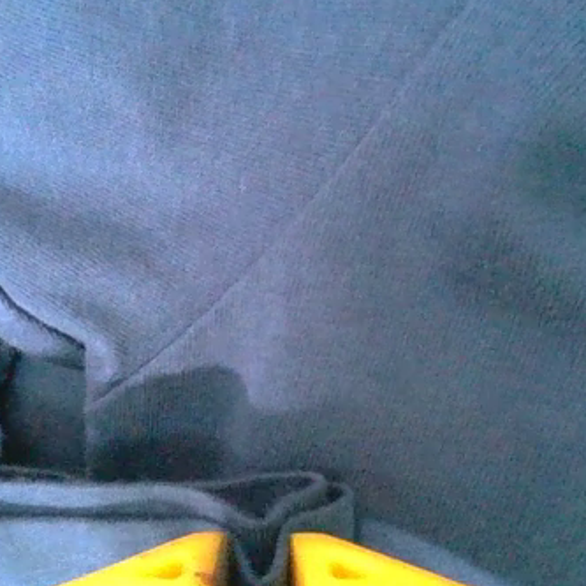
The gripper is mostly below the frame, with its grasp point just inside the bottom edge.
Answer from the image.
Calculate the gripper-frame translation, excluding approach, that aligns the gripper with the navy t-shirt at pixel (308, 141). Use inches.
Right 0.3 in and up 2.0 in
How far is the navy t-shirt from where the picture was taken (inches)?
3.8 in
